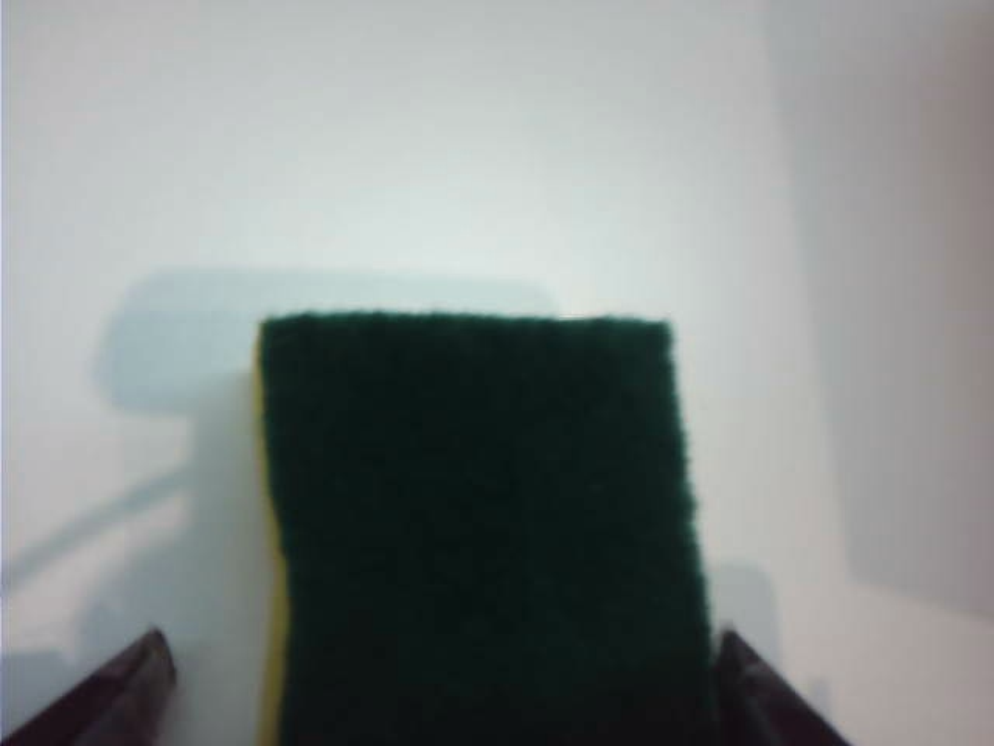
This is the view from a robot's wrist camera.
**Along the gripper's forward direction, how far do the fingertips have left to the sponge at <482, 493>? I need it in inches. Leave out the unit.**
0.9

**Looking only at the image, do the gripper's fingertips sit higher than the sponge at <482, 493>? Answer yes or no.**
no

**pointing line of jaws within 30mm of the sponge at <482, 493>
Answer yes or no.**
yes

